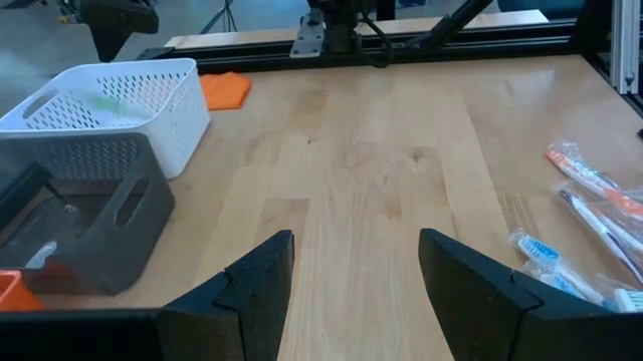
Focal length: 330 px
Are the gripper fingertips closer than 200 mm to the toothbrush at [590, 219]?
No.

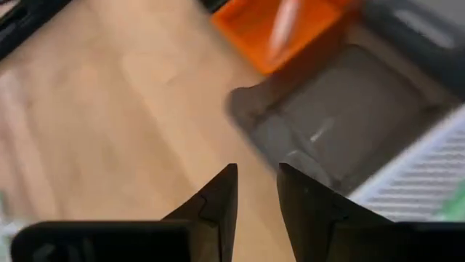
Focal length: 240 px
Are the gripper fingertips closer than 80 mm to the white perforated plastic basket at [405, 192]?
No.

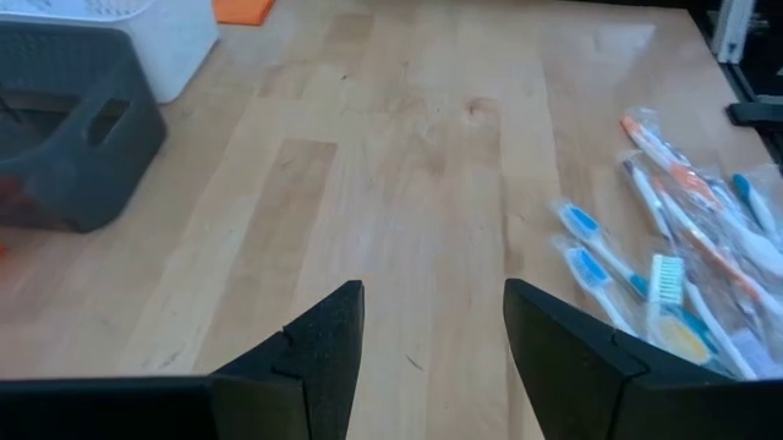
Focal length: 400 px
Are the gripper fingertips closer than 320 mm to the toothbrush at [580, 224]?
Yes.

